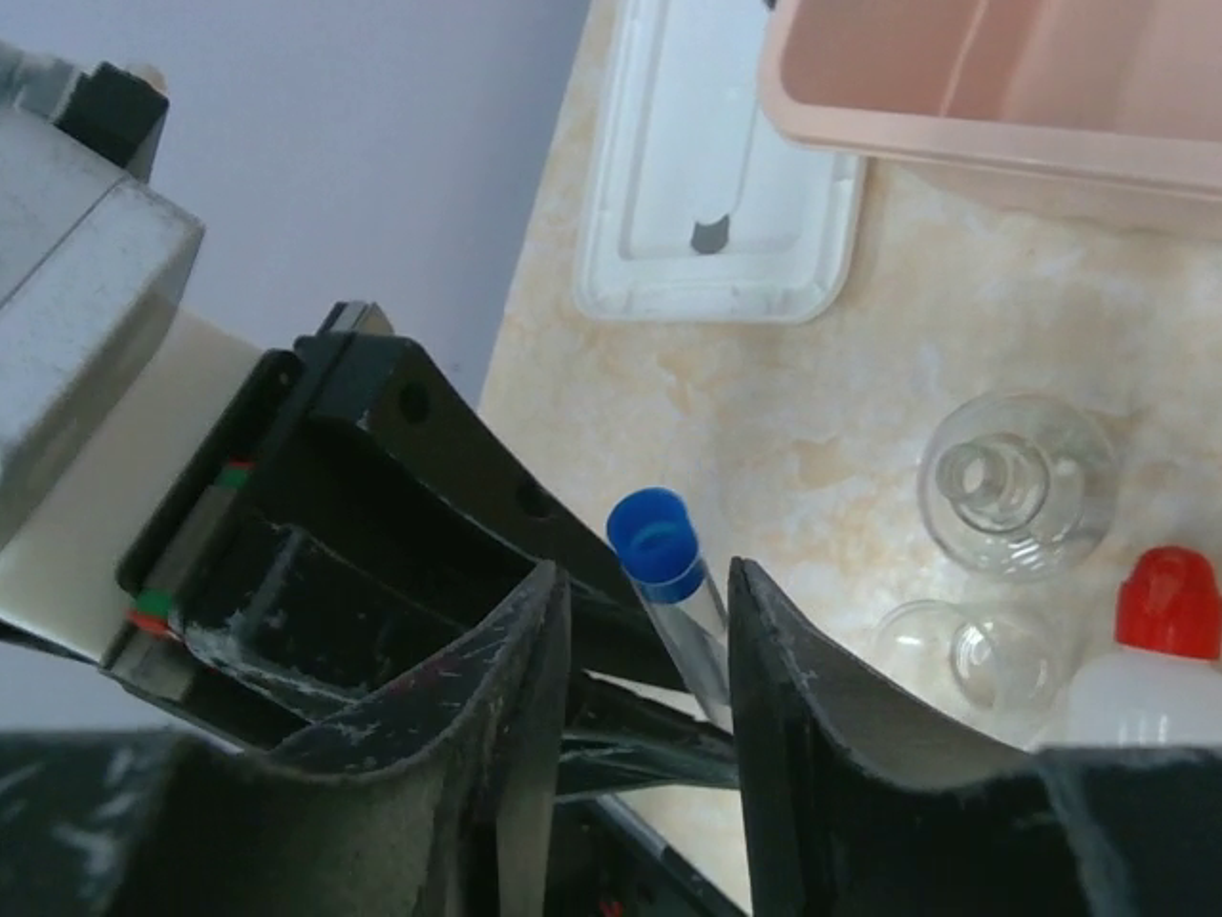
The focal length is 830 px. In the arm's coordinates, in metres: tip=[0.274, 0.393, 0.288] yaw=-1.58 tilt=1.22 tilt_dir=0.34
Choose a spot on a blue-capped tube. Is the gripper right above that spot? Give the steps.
Blue-capped tube: pixel (646, 526)
Going straight down, the gripper lands at: (1101, 615)
Error right in the picture: about 0.020 m (measured in the arm's xy plane; from this camera angle, the point appears left of the landing spot)
Error up in the picture: about 0.005 m
Picture right, in the arm's axes = (cos(yaw), sin(yaw)) = (cos(-1.58), sin(-1.58)) = (-0.009, -1.000)
Picture up, in the arm's axes = (-sin(yaw), cos(yaw)) = (1.000, -0.009)
Move = error right * picture right + error up * picture up = 0.020 * (-0.009, -1.000) + 0.005 * (1.000, -0.009) = (0.005, -0.020) m
Target = tip + move = (0.274, 0.393) + (0.005, -0.020) = (0.279, 0.373) m
Length of the move = sqrt(0.005^2 + (-0.020)^2) = 0.021 m
Lined up (within 0.02 m)? 0.021 >= 0.02, so no
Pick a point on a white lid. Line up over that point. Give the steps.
White lid: pixel (703, 182)
Going straight down, the gripper lands at: (1101, 615)
Error right in the picture: about -0.199 m
Error up in the picture: about 0.271 m
Picture right, in the arm's axes = (cos(yaw), sin(yaw)) = (cos(-1.58), sin(-1.58)) = (-0.009, -1.000)
Picture up, in the arm's axes = (-sin(yaw), cos(yaw)) = (1.000, -0.009)
Move = error right * picture right + error up * picture up = -0.199 * (-0.009, -1.000) + 0.271 * (1.000, -0.009) = (0.273, 0.197) m
Target = tip + move = (0.274, 0.393) + (0.273, 0.197) = (0.547, 0.590) m
Length of the move = sqrt(0.273^2 + 0.197^2) = 0.337 m
Already lined up (within 0.02 m)? 0.337 >= 0.02, so no
